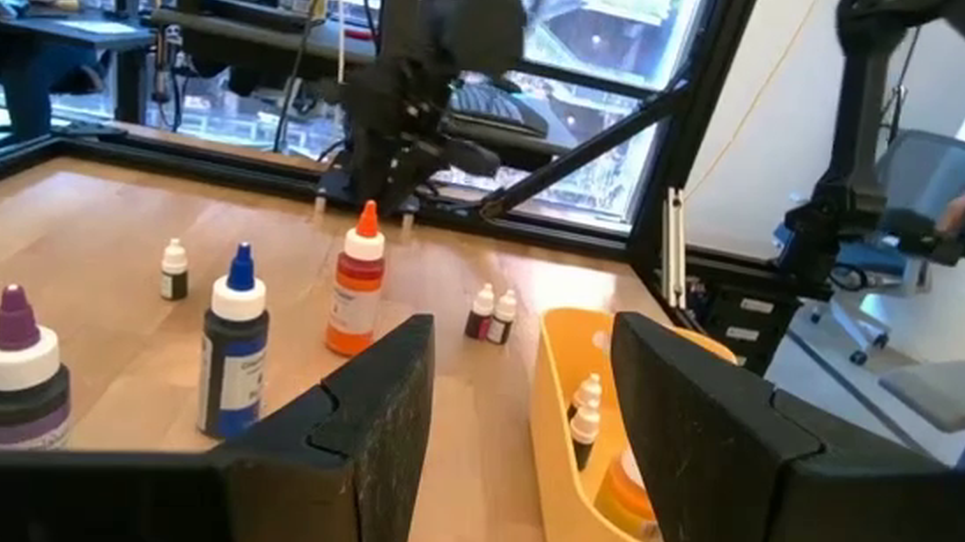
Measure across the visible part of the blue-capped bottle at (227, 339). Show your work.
True size ≈ 3.2 cm
Edges: (205, 338), (264, 343)
Size in pixels = sqrt((264 - 205)^2 + (343 - 338)^2) = 59 px
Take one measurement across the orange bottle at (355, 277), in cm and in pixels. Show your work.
True size ≈ 3.2 cm
Edges: (337, 275), (380, 282)
Size in pixels = sqrt((380 - 337)^2 + (282 - 275)^2) = 44 px
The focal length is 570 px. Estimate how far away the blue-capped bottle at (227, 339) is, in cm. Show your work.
Depth = focal length * true size / size in pixels = 570 * 3.2 / 59 = 30.9 cm
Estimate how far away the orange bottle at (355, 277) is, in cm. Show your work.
Depth = focal length * true size / size in pixels = 570 * 3.2 / 44 = 41.5 cm
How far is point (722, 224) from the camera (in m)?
3.265
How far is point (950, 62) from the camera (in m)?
2.732
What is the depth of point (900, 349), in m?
2.590
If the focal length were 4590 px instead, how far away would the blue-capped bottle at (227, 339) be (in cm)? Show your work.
Depth = focal length * true size / size in pixels = 4590 * 3.2 / 59 = 248.9 cm
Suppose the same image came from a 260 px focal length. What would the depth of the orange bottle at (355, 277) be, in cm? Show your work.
Depth = focal length * true size / size in pixels = 260 * 3.2 / 44 = 18.9 cm
